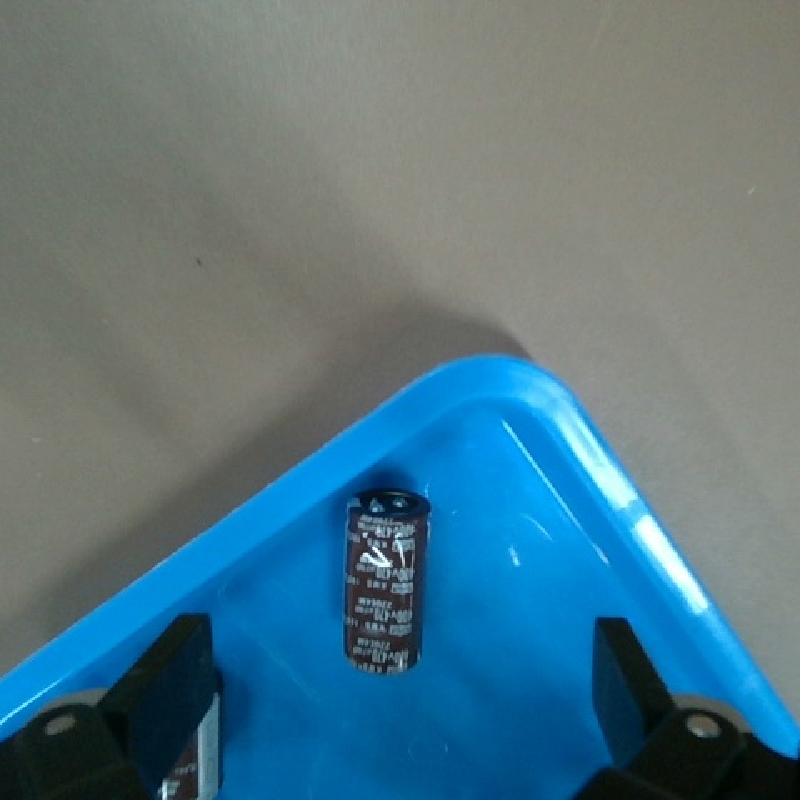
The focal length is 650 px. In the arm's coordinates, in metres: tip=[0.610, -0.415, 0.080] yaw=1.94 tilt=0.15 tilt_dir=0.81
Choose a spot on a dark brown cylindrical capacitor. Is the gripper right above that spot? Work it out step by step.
Dark brown cylindrical capacitor: at (389, 524)
Spot straight below the gripper: (402, 554)
Gap right in the image ≈ -0.004 m
Gap up in the image ≈ 0.011 m
Image right, in the arm's axes = (cos(yaw), sin(yaw)) = (cos(1.94), sin(1.94)) = (-0.361, 0.933)
Image up, in the arm's axes = (-sin(yaw), cos(yaw)) = (-0.933, -0.361)
Move = gap right × image right + gap up × image up = -0.004 × (-0.361, 0.933) + 0.011 × (-0.933, -0.361) = (-0.009, -0.008) m
Target = tip + move = (0.610, -0.415) + (-0.009, -0.008) = (0.601, -0.423) m
Distance to move = √((-0.009)² + (-0.008)²) = 0.012 m
Lined up (within 0.02 m)? 0.012 < 0.02, so yes
